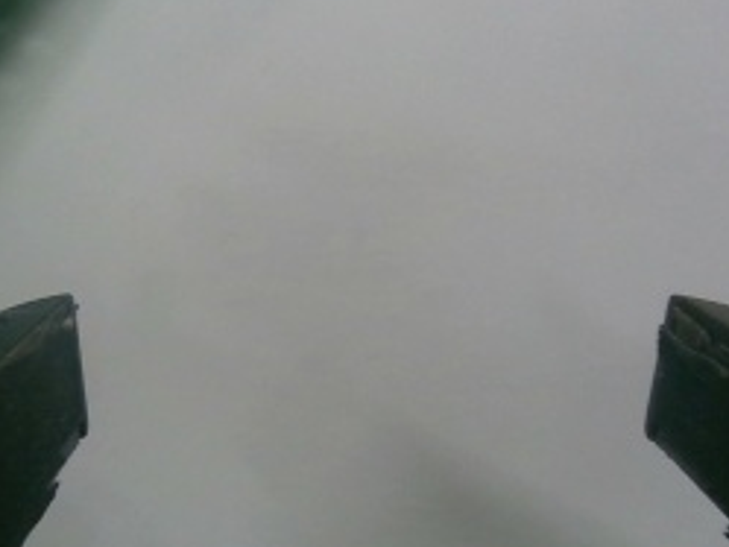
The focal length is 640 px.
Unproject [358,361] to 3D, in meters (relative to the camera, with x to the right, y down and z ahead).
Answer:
(-0.002, 0.021, 0.154)

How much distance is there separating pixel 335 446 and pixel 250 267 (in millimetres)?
50

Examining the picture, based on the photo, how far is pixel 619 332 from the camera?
0.163m

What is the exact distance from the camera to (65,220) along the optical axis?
0.543 ft

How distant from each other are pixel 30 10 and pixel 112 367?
13.3 cm

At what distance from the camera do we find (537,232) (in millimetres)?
175

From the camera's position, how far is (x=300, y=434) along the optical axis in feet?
0.474

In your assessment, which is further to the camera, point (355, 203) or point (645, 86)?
point (645, 86)

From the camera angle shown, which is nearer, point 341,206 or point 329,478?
point 329,478

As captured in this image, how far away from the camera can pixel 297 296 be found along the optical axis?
0.160 m

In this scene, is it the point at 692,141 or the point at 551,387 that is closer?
the point at 551,387

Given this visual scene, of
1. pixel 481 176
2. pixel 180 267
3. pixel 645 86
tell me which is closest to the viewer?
pixel 180 267

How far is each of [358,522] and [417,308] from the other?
0.053 meters

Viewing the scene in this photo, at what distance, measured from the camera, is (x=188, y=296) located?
15.8cm

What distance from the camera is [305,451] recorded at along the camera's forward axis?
14.3 centimetres

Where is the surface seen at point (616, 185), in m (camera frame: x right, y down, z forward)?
(0.070, -0.024, 0.185)

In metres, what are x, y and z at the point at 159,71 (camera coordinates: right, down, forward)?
(-0.064, -0.063, 0.193)

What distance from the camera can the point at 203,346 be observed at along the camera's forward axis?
5.97 inches

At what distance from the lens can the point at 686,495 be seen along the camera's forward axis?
5.76 inches

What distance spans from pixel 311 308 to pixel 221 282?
24 mm

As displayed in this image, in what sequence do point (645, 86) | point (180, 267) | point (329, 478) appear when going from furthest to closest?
point (645, 86) > point (180, 267) > point (329, 478)

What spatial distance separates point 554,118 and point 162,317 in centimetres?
12.7

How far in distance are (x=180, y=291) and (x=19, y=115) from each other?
0.079m
